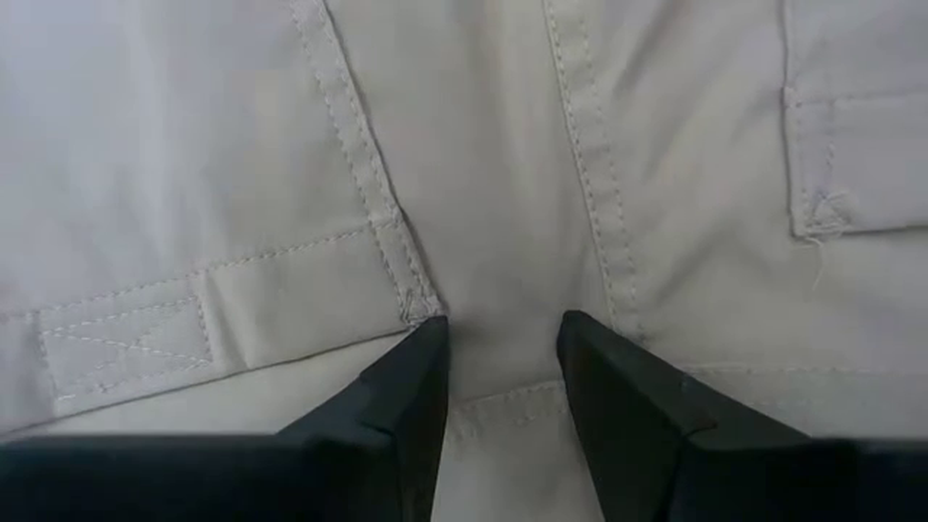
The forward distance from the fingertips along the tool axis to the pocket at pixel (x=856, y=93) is 1 centimeter.
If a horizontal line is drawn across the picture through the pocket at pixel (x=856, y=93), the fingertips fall below it.
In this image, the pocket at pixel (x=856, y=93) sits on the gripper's right.
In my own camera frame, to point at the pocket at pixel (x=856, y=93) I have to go up.
